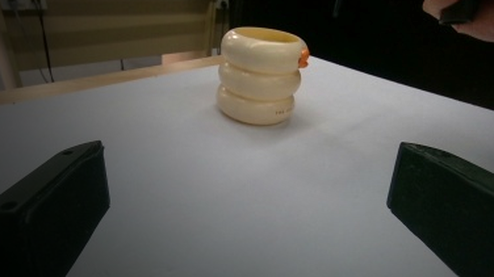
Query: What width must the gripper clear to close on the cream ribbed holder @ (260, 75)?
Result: Best guess: 9.8 centimetres.
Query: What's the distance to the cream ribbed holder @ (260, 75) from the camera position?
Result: It's about 31.7 centimetres away.
